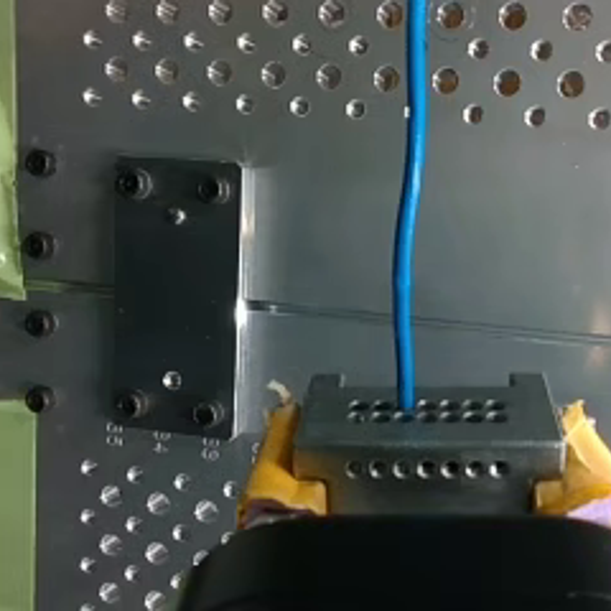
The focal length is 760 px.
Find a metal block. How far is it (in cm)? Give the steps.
Position in the image: (451, 456)
Edges: (296, 444), (561, 444)
Apparent size = 561 − 296 = 265 px
Physical size ≈ 4.0 cm
Distance from the camera = focal length × physical size ÷ apparent size = 760 × 4.0 ÷ 265 = 11.5 cm
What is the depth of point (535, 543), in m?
0.082
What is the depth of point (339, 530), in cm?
8.4
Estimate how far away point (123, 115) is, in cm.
27.6
